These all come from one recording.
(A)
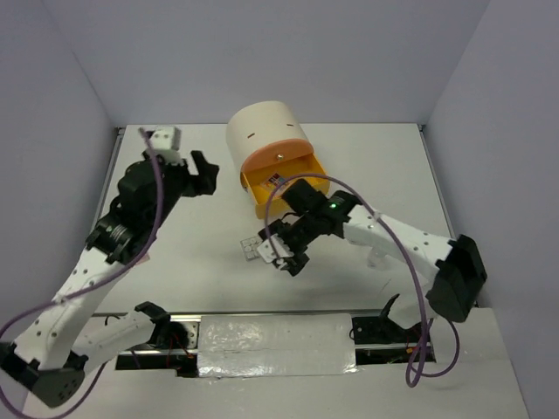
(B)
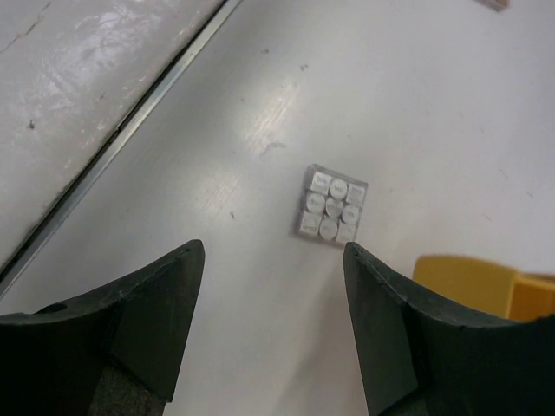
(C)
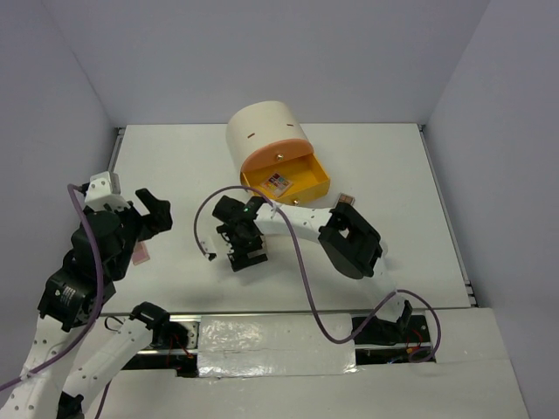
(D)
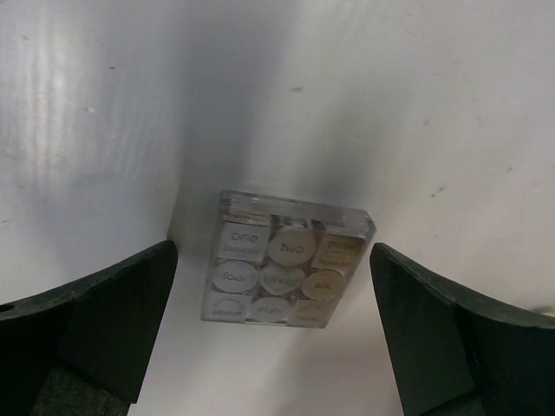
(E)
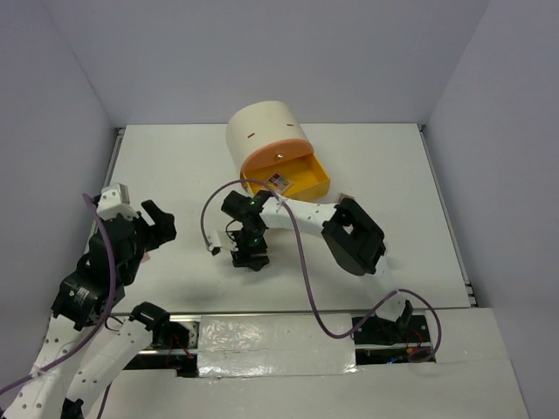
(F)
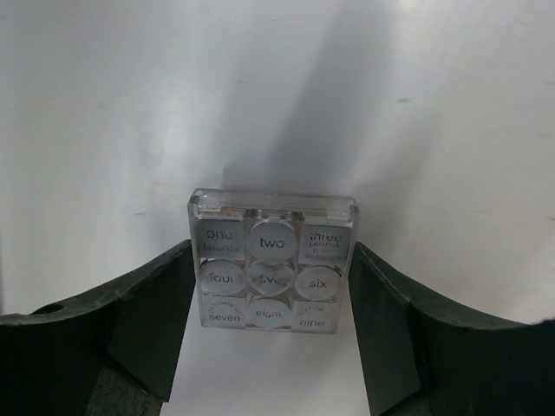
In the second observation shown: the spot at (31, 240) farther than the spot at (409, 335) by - 186mm
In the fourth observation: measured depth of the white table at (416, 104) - 121mm
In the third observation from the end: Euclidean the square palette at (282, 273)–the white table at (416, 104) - 84mm
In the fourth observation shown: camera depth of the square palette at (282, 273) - 144mm
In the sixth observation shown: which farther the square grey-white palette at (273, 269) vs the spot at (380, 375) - the square grey-white palette at (273, 269)
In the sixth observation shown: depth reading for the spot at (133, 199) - 155mm
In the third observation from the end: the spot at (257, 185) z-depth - 135mm
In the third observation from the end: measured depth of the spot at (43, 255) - 145mm
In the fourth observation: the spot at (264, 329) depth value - 193mm
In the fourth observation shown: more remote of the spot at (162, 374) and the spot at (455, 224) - the spot at (162, 374)
